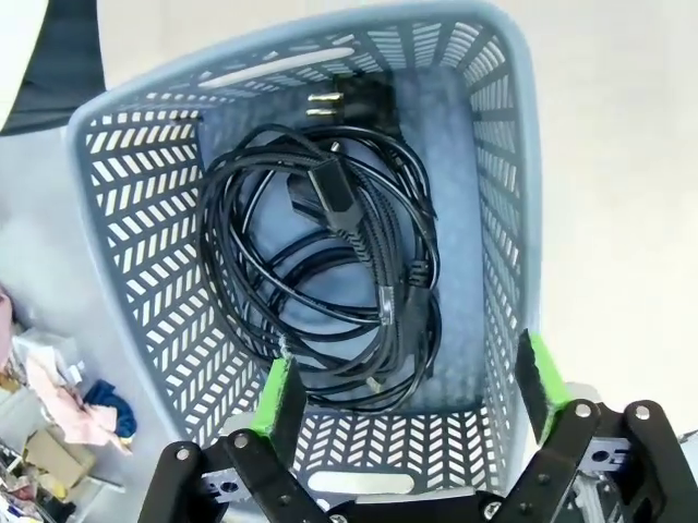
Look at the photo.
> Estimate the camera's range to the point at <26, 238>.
I'd estimate 157.6 centimeters.
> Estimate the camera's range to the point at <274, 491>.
I'd estimate 7.6 centimeters.
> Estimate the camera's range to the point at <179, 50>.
I'd estimate 25.7 centimeters.
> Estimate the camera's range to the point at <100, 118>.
I'd estimate 17.0 centimeters.
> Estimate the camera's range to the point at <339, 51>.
I'd estimate 16.6 centimeters.
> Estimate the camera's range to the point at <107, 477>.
I'd estimate 239.0 centimeters.
